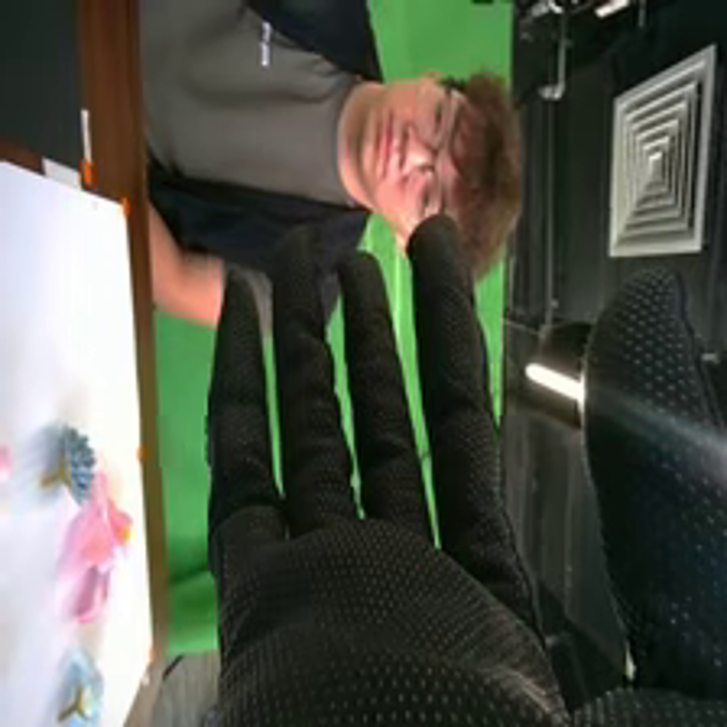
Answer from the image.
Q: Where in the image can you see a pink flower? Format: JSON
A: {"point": [98, 550]}
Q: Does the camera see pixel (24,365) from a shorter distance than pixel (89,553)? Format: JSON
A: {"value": true}
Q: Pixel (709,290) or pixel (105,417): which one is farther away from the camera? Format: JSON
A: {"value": "pixel (709,290)"}
